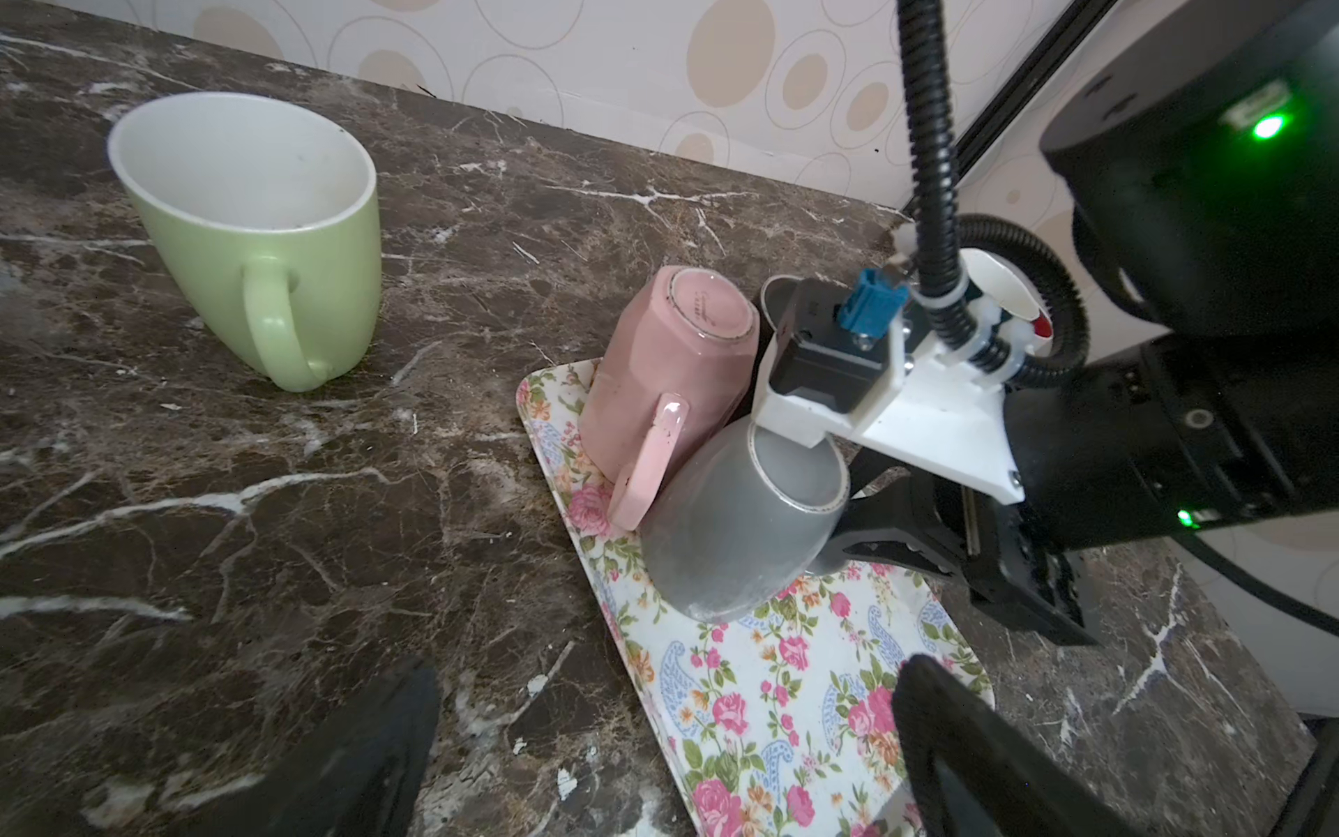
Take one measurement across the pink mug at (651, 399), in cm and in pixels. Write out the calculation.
Physical size ≈ 12.4 cm
Edges: (603, 472), (730, 281)
Size in the image = √((730 − 603)² + (472 − 281)²) = 229 px
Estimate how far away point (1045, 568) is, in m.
0.162
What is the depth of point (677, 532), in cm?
22.7
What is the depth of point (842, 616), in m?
0.296
